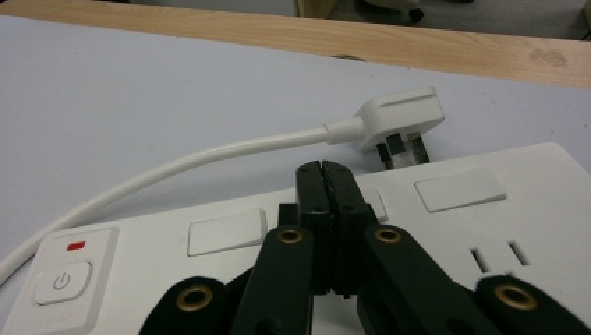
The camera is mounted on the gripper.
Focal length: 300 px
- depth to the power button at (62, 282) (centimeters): 10.4
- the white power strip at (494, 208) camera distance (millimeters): 106
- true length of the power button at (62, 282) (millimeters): 19
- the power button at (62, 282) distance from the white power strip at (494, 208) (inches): 6.0
